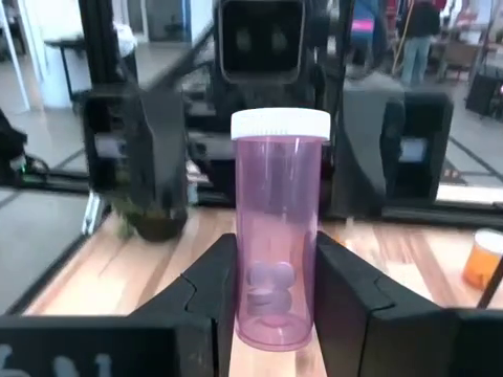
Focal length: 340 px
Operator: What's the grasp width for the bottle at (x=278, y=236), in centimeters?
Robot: 2.1
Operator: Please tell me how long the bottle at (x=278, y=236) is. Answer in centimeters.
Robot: 5.8
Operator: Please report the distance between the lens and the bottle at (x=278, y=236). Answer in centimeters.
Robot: 9.0
